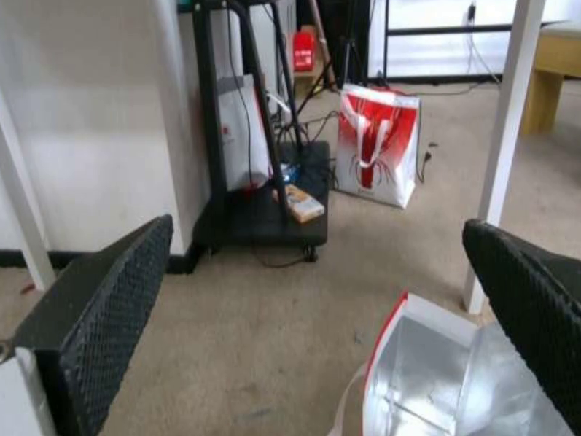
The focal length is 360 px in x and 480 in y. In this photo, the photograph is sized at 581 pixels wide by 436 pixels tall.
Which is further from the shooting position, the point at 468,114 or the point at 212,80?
the point at 468,114

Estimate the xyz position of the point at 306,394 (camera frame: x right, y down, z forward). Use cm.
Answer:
(3.2, 27.8, 74.5)

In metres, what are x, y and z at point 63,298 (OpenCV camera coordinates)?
(-0.050, 0.013, 0.077)

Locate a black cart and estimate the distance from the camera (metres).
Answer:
(255, 217), 1.137 metres

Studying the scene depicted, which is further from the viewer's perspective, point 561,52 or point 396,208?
point 561,52

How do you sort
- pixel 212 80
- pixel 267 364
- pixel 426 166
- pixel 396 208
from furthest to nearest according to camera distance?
pixel 426 166, pixel 396 208, pixel 212 80, pixel 267 364

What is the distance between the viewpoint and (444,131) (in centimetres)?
192.4

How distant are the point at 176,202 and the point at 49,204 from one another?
397mm

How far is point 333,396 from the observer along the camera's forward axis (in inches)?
29.01

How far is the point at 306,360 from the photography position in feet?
2.663

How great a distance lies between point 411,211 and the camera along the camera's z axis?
129.3 cm

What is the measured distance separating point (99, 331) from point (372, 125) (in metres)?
1.249

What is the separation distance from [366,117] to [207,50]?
592mm

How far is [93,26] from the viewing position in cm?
83.8

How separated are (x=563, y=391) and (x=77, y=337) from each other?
0.345 ft

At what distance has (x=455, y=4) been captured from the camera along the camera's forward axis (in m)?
2.548

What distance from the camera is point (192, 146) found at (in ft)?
3.525

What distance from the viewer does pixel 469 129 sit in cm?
192.9
